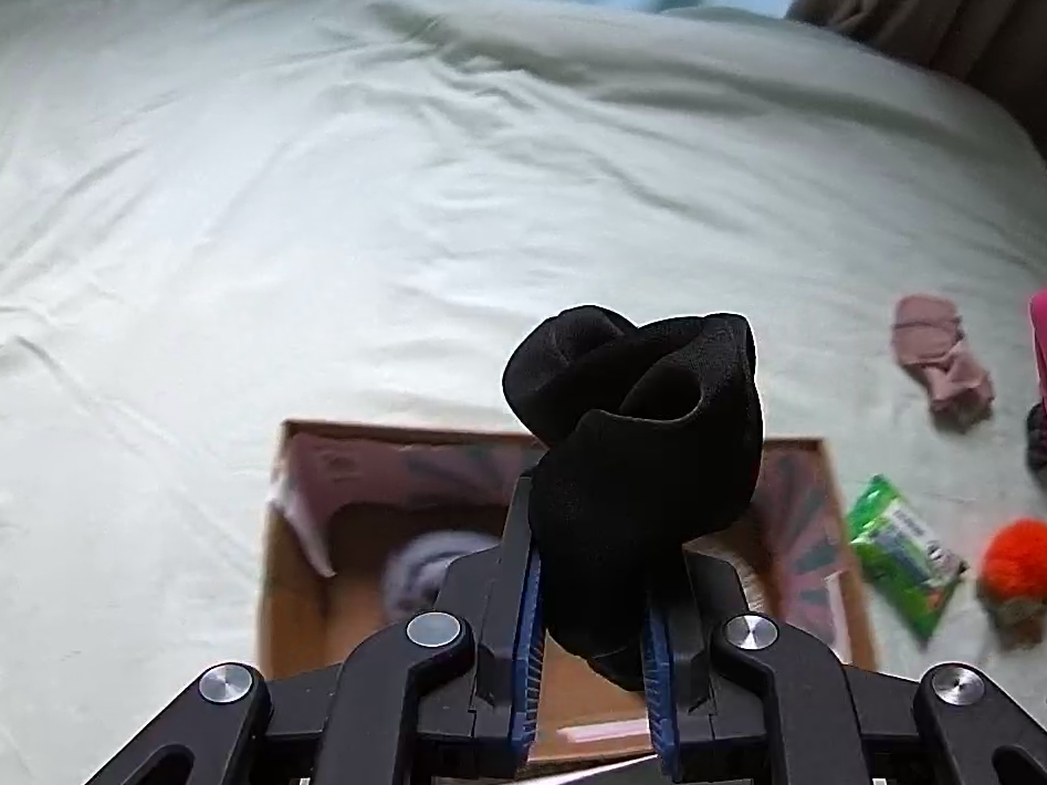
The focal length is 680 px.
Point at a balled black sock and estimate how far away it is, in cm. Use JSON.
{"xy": [636, 432], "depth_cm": 8.8}
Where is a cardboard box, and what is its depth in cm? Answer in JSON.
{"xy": [283, 594], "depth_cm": 29.3}
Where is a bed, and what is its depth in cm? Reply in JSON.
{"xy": [38, 315], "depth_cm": 39.8}
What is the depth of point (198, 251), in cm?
46.7
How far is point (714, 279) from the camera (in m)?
0.561
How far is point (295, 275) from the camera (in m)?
0.477
